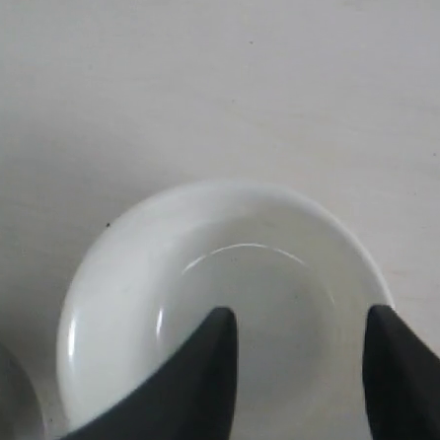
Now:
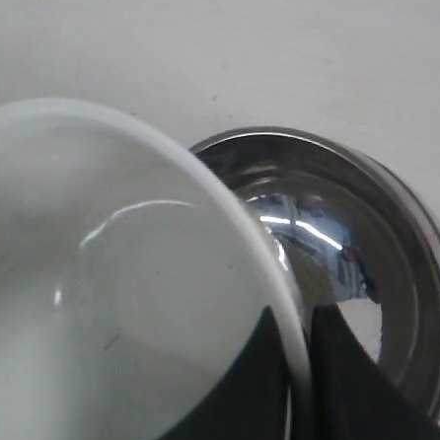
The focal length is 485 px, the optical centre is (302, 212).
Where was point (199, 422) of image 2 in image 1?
on the gripper
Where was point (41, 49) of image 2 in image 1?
out of view
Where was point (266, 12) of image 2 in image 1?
out of view
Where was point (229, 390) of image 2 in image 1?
on the gripper
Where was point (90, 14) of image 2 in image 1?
out of view
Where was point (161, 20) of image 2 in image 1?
out of view
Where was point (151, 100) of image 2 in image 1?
out of view
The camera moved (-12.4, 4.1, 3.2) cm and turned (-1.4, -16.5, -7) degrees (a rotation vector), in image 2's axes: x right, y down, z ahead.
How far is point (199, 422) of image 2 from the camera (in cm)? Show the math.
Match in image 1: it moves with the camera, so can't triangulate
Depth ~ 7.0 cm
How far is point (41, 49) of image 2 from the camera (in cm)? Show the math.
Match in image 1: out of view, so can't triangulate
Depth ~ 37.3 cm
